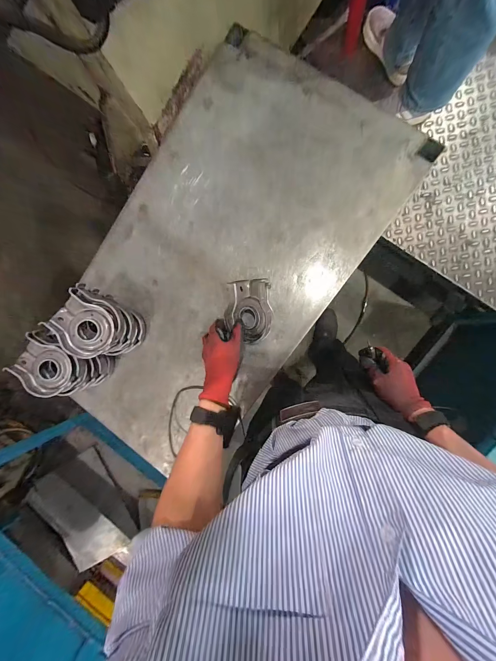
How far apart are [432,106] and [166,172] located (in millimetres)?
786

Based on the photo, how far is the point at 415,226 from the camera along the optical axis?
881 mm

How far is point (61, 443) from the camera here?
3.982 feet

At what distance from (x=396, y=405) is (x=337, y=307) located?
826 mm

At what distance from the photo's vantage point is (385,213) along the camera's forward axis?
48.7 cm

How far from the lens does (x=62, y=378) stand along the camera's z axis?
514 millimetres

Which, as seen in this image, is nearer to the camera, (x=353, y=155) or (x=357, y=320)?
(x=353, y=155)

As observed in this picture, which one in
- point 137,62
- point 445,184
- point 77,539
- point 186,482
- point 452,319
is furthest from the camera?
point 77,539

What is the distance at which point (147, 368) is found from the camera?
588 millimetres

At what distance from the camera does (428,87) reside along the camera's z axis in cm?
67.4

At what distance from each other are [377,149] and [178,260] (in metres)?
0.457

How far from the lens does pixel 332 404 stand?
16.31 inches

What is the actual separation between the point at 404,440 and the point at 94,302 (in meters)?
0.562

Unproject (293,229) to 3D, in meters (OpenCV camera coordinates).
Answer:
(0.096, -0.210, 0.517)

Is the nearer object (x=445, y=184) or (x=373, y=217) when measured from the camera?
(x=373, y=217)

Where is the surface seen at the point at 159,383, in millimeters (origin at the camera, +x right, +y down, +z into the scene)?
(-209, 124, 584)

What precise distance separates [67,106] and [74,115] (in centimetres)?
4.6

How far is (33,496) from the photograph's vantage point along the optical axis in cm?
126.1

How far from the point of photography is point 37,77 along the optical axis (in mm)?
1014

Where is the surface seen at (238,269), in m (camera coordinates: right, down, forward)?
(-0.020, -0.132, 0.540)

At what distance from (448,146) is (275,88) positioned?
2.448ft

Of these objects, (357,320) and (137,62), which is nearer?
(137,62)

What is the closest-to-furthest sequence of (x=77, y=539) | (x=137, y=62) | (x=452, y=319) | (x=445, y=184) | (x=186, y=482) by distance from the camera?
(x=186, y=482) < (x=137, y=62) < (x=445, y=184) < (x=452, y=319) < (x=77, y=539)
